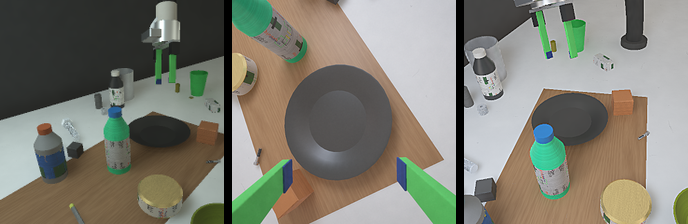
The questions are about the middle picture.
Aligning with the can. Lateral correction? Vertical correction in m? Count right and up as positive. [-0.197, +0.114]
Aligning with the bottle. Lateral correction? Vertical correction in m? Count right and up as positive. [-0.109, +0.162]
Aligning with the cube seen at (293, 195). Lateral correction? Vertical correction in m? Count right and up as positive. [-0.073, -0.077]
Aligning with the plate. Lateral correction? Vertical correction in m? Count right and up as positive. [-0.010, +0.024]
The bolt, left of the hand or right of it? left
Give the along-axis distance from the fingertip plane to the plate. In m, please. 0.147
